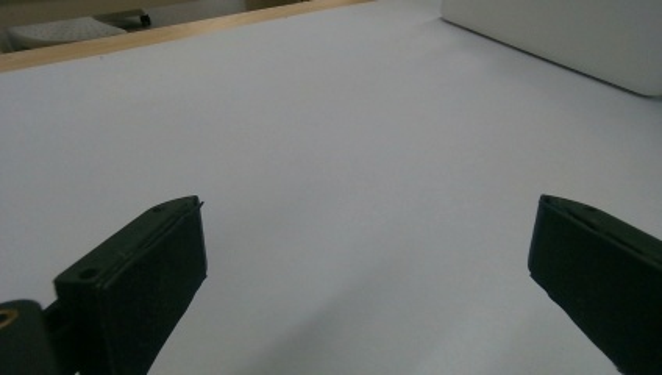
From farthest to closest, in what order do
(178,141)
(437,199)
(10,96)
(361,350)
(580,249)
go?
(10,96) → (178,141) → (437,199) → (361,350) → (580,249)

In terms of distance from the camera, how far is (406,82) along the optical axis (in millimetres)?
321

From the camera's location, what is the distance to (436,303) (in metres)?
0.162

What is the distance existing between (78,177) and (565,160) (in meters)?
0.332

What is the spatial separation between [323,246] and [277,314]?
44 millimetres

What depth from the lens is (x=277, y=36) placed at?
0.376 m

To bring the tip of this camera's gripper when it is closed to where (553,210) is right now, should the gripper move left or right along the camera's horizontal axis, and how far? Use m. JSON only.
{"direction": "right", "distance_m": 0.043}

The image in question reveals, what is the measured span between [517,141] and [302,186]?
0.575ft

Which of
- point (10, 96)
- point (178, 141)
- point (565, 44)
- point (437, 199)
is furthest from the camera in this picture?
point (565, 44)

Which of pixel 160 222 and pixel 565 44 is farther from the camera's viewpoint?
pixel 565 44

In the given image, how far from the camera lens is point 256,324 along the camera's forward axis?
149 millimetres

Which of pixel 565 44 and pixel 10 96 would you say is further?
pixel 565 44

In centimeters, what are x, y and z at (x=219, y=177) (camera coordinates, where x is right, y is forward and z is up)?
(-7.0, 21.3, 0.7)

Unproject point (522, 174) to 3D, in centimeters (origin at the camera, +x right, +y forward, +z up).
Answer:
(13.3, 23.5, 0.9)

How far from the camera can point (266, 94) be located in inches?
11.33

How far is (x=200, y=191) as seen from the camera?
0.667 ft

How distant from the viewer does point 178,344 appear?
0.141m

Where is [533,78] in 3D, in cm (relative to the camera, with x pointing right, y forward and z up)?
(20.6, 34.4, 11.1)

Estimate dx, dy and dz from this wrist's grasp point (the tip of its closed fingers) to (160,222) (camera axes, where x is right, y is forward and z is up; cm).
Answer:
(-4.8, -3.9, 0.0)

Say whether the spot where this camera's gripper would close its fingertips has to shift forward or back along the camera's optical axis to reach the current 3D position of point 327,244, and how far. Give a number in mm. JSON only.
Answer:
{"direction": "forward", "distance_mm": 69}

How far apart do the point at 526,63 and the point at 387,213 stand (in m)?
0.291

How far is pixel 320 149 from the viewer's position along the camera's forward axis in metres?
0.240

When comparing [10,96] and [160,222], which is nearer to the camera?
[160,222]

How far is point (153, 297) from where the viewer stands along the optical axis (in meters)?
0.069

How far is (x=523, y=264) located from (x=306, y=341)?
12.2 centimetres

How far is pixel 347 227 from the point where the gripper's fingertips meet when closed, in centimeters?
7.9

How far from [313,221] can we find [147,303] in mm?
129
